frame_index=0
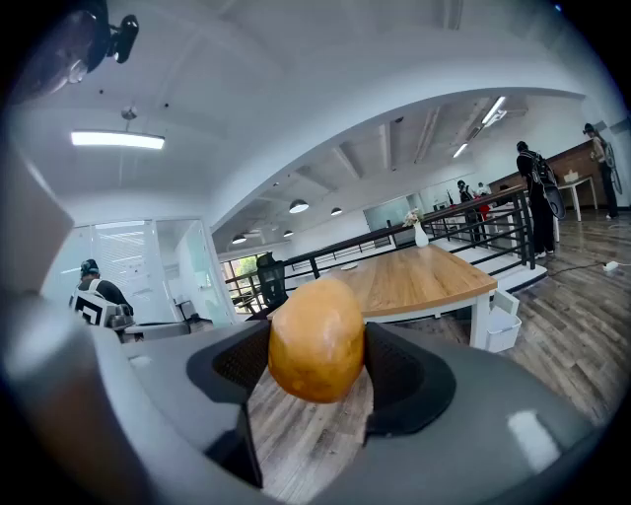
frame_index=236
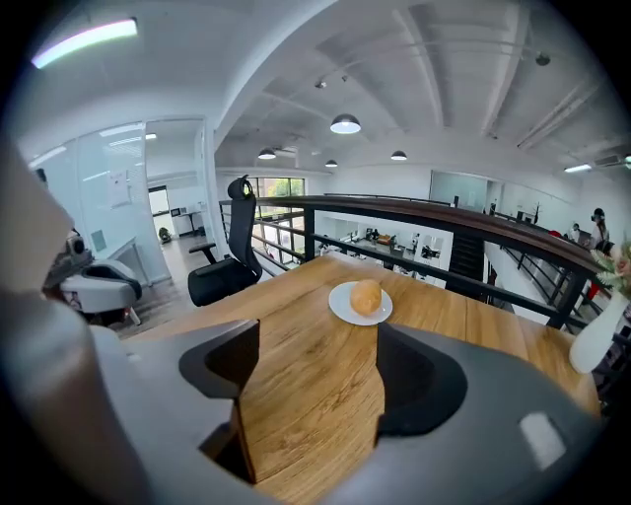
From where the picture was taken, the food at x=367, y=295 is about 1.0 feet away.
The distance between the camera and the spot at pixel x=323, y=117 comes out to 12.0 feet.
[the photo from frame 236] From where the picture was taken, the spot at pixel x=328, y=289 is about 1.3 feet away.
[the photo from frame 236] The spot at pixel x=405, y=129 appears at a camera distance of 12.9 feet.
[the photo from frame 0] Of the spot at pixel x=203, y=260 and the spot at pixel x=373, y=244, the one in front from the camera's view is the spot at pixel x=203, y=260.
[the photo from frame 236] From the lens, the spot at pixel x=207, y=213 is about 7.2 feet away.
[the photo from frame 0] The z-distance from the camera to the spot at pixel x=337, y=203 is 22.7 feet.
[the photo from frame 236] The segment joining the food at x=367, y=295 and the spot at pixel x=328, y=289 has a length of 0.4 feet.
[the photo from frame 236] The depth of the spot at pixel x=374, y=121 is 12.4 feet.
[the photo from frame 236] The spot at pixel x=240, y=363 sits 0.2 feet from the camera.
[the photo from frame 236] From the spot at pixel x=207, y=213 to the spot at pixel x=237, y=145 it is 12.5 feet.
